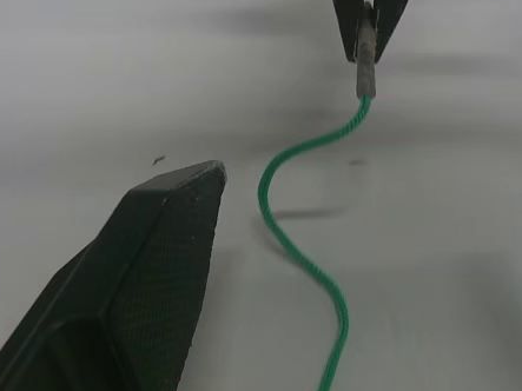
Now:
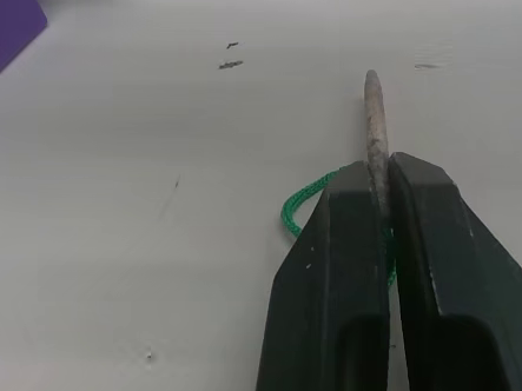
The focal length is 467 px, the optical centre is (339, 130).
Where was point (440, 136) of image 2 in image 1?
[375, 243]
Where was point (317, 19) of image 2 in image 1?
[245, 120]
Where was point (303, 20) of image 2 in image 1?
[230, 123]
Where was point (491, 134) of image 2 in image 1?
[425, 235]
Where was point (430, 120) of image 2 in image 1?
[365, 226]
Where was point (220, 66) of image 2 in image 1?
hidden
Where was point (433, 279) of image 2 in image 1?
on the gripper
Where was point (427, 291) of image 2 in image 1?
on the gripper
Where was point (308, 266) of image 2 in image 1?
on the gripper
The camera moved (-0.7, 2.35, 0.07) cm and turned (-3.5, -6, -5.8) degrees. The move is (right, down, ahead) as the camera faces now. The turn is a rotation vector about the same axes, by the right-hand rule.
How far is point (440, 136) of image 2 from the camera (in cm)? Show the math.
Same point in image 1: (375, 243)
Lens distortion: small
Without the rotation = (375, 243) rotated by (3.5, 6, 5.8) degrees = (414, 220)
Disparity in y = 220 − 136 = 84 px
Pixels from centre = 220 − 130 = 90 px
Depth = (focal length × move down − pixels from centre × move ahead) ÷ disparity = (467 × 2.35 − 90 × 0.07) ÷ 84 = (1097.45 − 6.3) ÷ 84 = 1091.15 ÷ 84 = 13.0 cm
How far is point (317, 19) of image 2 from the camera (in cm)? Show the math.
Same point in image 1: (245, 120)
Lens distortion: small
Without the rotation = (245, 120) rotated by (3.5, 6, 5.8) degrees = (298, 85)
Disparity in y = 85 − 19 = 66 px
Pixels from centre = 85 − 130 = -45 px
Depth = (focal length × move down − pixels from centre × move ahead) ÷ disparity = (467 × 2.35 − (-45) × 0.07) ÷ 66 = (1097.45 − (-3.15)) ÷ 66 = 1100.6 ÷ 66 = 16.7 cm
